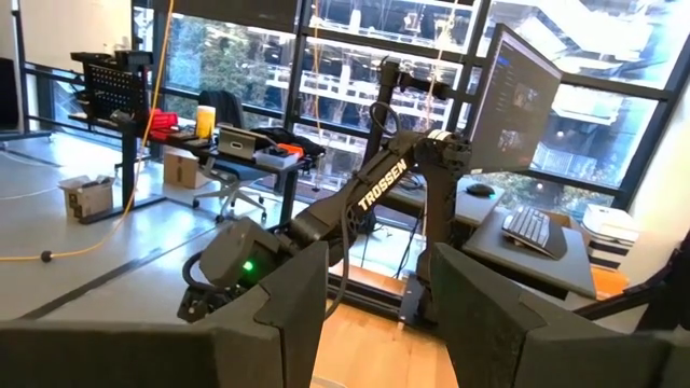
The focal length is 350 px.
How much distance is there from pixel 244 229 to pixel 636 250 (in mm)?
3509

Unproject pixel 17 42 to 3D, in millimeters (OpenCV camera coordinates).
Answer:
(-3213, -1503, 3362)

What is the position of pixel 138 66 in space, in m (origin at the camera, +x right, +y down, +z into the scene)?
(-1.226, -0.765, 2.016)

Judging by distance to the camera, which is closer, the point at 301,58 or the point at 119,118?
the point at 119,118

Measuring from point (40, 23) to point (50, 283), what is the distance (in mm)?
2978

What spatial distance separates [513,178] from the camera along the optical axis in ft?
10.985

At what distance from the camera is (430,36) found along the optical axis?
126.03 inches

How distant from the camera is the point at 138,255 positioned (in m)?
2.247

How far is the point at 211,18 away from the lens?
11.554ft

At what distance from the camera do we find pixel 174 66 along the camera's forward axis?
3804mm

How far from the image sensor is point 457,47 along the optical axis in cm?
321.1

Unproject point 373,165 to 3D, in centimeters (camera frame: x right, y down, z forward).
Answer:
(3.6, -4.5, 49.7)

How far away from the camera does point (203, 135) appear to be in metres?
2.266

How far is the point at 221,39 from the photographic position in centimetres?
360.7

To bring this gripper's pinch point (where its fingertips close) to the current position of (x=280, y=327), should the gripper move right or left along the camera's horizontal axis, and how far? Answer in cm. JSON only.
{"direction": "left", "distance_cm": 2.1}

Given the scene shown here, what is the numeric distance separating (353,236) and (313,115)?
10.812ft

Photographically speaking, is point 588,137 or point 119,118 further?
point 588,137

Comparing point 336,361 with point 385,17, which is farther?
point 385,17

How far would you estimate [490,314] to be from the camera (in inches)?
2.69

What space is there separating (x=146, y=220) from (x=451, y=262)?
312.0 centimetres

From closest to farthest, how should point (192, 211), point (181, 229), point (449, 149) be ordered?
point (449, 149), point (181, 229), point (192, 211)

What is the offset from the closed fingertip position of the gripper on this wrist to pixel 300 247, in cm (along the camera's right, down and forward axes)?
(-7.0, 4.3, 32.4)

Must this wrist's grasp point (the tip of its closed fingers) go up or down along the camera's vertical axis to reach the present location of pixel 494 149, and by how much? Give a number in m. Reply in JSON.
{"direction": "up", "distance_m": 0.160}

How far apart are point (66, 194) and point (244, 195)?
1.315m

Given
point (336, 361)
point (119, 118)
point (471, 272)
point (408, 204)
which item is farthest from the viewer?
point (119, 118)

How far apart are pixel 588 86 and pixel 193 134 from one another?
3.254 metres

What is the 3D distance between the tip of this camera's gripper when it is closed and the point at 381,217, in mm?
3240
